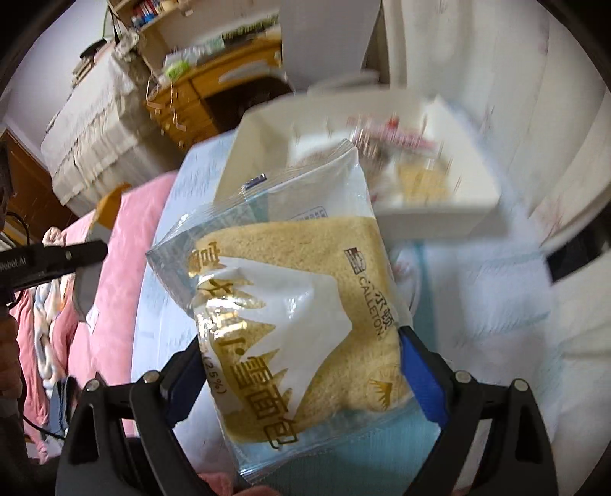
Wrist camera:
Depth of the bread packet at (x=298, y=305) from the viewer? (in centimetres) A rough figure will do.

9 cm

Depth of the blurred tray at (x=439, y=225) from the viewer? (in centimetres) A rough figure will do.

21 cm

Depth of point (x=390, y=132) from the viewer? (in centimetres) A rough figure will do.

27 cm

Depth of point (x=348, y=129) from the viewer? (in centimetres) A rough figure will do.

35 cm

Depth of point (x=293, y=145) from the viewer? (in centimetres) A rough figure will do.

37 cm

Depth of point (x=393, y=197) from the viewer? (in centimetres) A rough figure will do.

28 cm

